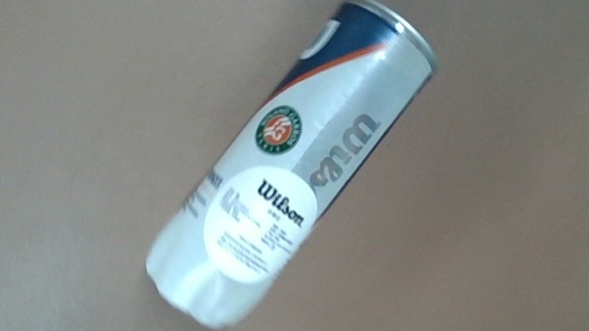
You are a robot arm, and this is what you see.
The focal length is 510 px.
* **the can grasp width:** 70 millimetres
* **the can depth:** 293 millimetres
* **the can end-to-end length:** 213 millimetres
